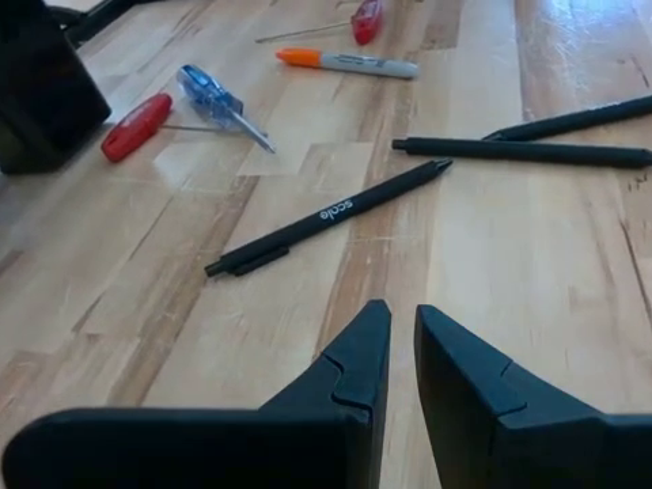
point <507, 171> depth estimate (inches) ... 9.4
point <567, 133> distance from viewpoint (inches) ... 9.8
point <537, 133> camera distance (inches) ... 9.8
